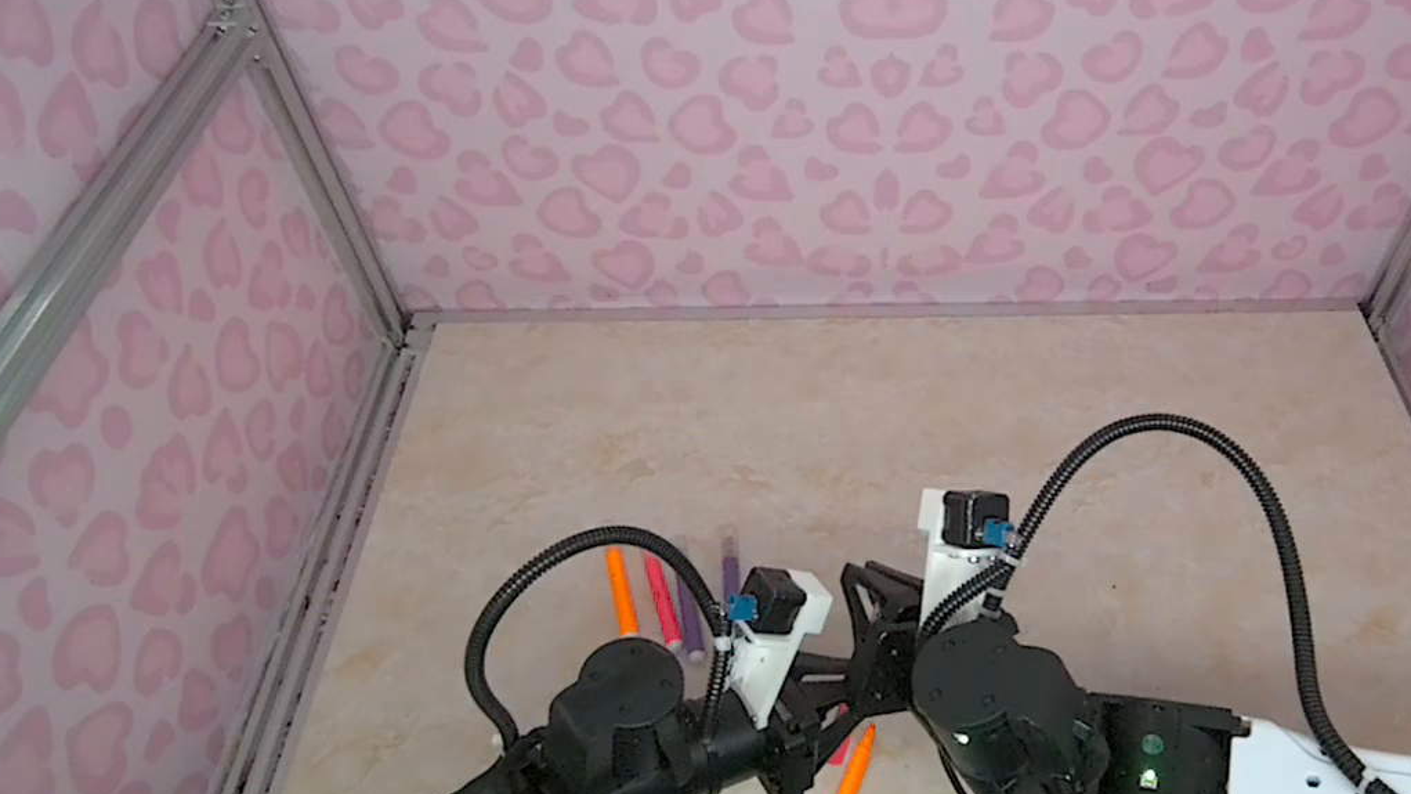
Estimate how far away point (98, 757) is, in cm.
79.2
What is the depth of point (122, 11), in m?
0.814
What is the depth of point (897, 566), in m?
1.018
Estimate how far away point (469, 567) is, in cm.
102.4
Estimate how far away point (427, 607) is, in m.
0.998
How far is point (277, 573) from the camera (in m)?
1.040
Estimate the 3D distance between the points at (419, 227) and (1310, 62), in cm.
96.3
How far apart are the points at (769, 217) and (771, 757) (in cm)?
68.0
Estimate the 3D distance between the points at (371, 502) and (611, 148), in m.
0.449
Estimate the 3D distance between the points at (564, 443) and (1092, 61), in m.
0.676
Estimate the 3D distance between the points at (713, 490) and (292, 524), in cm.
43.8
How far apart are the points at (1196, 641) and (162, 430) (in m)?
0.934
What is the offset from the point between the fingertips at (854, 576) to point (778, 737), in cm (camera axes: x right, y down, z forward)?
-4.7, 8.1, -8.5
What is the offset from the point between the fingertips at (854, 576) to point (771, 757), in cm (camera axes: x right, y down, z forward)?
-5.2, 9.9, -6.6
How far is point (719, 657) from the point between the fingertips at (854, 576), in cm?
13.4
